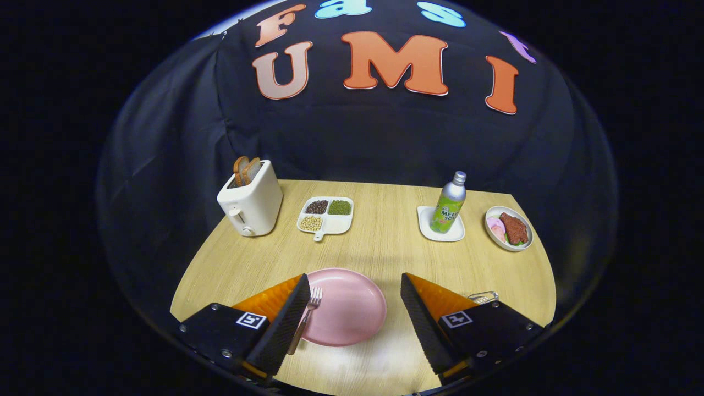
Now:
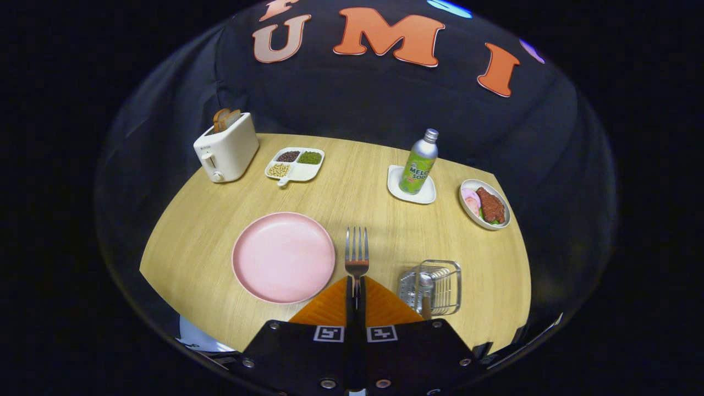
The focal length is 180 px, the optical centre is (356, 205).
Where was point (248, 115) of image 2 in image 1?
[269, 164]
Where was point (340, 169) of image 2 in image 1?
[371, 216]
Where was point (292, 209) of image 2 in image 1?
[334, 262]
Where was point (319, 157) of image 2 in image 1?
[348, 205]
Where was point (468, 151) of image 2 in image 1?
[484, 176]
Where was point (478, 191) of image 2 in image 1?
[501, 217]
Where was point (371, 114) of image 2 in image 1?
[389, 153]
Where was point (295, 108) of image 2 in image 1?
[312, 151]
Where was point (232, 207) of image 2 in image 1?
[270, 262]
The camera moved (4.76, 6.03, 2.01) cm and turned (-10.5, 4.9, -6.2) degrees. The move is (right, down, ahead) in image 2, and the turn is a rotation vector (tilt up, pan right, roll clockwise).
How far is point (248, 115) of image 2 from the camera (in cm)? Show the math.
Same point in image 1: (269, 164)
Lens distortion: too large to triangulate
Estimated depth ~ 42.0 cm
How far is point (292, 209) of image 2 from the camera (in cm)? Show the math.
Same point in image 1: (334, 262)
Lens distortion: too large to triangulate
Estimated depth ~ 39.3 cm
